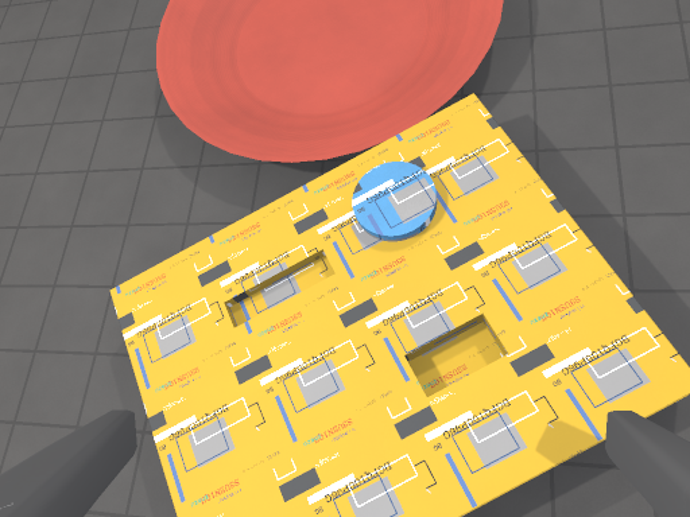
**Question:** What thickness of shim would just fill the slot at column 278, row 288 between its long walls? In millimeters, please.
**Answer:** 15 millimetres

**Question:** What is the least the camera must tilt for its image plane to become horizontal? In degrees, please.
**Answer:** 26°

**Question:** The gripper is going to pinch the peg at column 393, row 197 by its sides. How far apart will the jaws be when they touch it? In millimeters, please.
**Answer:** 40 millimetres

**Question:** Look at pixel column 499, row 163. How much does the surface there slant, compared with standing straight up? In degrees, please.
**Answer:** 90°

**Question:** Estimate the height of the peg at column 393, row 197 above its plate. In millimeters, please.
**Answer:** 6 millimetres

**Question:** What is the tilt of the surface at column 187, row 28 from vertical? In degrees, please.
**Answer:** 62°

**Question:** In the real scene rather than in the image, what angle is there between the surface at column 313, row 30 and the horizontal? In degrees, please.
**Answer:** 0°

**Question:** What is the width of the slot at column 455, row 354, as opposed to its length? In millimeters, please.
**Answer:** 20 millimetres

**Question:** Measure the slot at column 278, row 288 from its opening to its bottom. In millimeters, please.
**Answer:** 7 millimetres

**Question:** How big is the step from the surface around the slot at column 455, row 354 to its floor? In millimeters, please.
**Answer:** 13 millimetres

